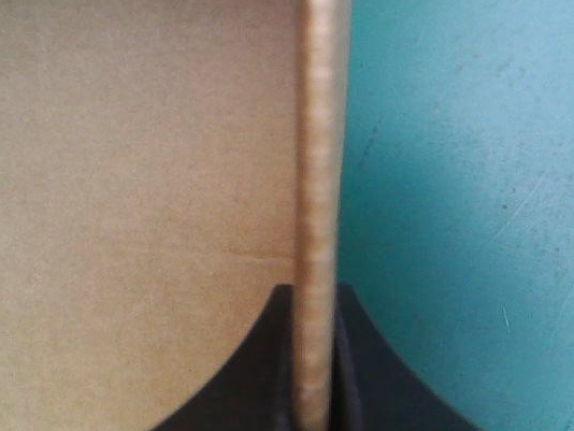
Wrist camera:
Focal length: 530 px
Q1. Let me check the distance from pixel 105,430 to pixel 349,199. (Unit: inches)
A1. Close to 6.5 in.

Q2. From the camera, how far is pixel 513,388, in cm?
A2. 26.3 cm, roughly.

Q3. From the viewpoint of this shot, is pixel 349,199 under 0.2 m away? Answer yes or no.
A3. no

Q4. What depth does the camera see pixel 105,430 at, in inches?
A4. Roughly 8.0 in.

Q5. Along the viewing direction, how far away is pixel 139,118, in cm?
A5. Depth: 16.9 cm.

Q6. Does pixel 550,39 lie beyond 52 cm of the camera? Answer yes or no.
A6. no

